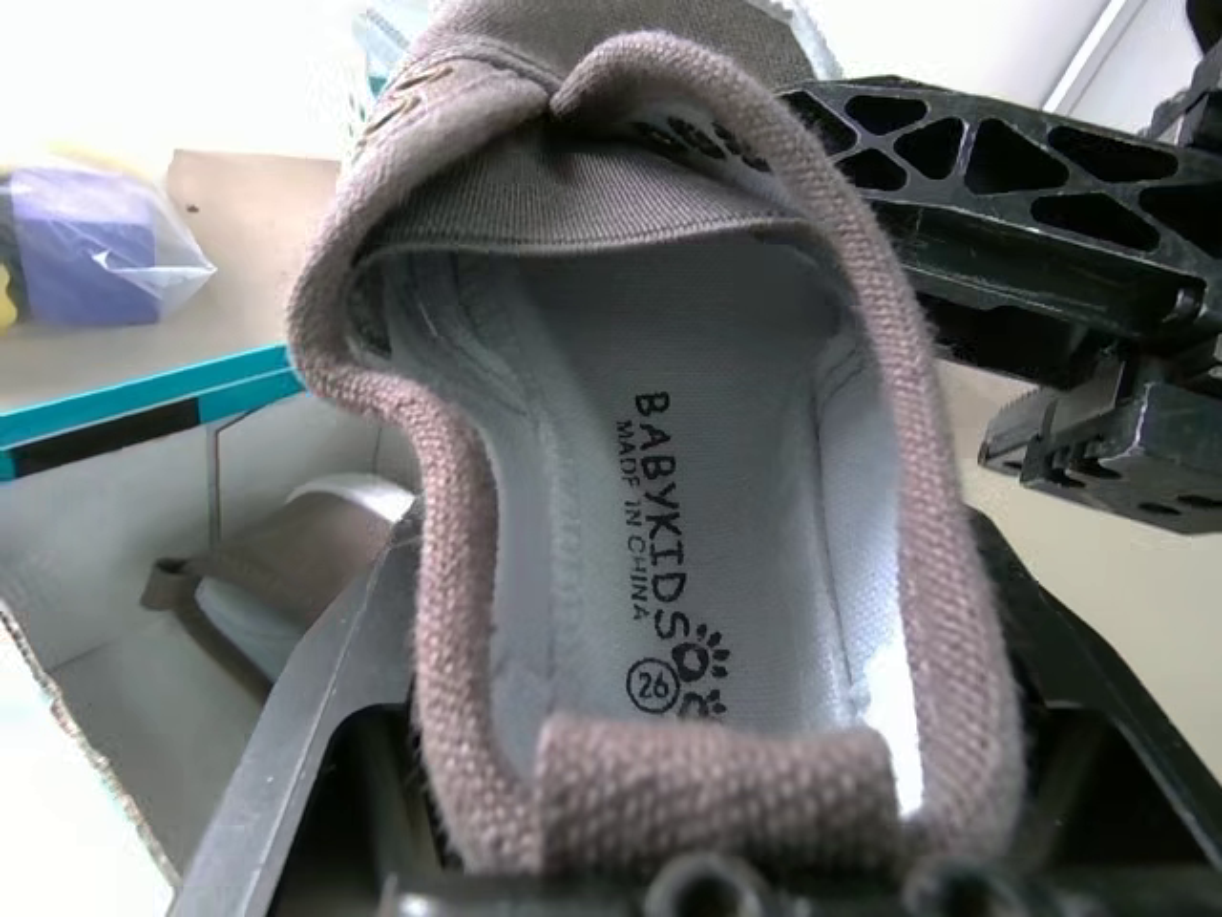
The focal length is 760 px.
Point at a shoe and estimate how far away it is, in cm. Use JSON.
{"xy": [707, 621], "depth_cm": 10.1}
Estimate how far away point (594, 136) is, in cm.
8.4
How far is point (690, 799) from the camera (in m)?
0.056
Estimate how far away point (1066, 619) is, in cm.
7.1
